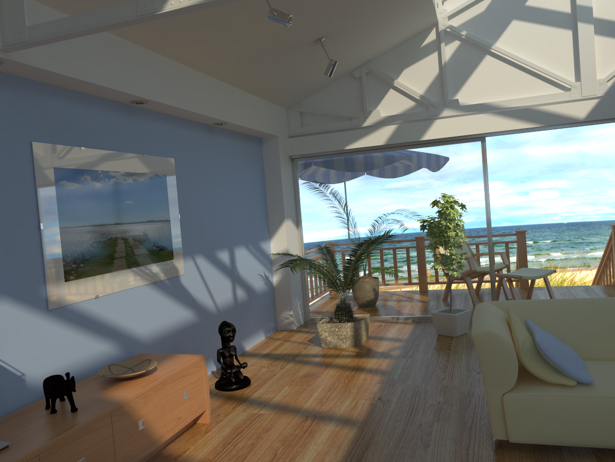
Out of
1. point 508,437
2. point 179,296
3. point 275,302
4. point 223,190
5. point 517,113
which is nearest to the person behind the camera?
point 508,437

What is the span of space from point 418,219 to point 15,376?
3819 millimetres

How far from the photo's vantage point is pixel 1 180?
2.75 m

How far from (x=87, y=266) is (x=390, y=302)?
12.2ft

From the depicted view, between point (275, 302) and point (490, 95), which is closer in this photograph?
point (490, 95)

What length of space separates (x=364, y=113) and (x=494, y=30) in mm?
1590

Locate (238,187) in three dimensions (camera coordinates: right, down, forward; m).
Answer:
(-0.70, -0.43, 5.39)

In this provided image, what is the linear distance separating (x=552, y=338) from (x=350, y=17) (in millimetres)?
3147

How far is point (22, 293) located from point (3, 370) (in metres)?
0.39

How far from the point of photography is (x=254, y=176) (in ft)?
19.0

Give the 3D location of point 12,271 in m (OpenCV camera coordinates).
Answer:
(-1.54, 0.21, 2.78)

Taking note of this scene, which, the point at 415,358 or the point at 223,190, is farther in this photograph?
the point at 223,190

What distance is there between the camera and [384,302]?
615 cm

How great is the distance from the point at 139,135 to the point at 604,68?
4492 mm

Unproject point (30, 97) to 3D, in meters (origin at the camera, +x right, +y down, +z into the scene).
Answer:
(-1.54, -0.74, 2.96)

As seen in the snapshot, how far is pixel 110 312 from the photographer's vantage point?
347 cm

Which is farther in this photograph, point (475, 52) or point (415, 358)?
point (475, 52)

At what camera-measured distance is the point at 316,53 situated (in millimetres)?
5104

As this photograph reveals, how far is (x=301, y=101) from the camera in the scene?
6.28 m

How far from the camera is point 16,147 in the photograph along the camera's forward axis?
2.85 metres

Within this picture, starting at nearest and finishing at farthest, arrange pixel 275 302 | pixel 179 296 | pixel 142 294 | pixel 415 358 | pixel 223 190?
1. pixel 142 294
2. pixel 179 296
3. pixel 415 358
4. pixel 223 190
5. pixel 275 302

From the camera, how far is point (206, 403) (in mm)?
3503

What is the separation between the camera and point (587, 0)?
5.23 m
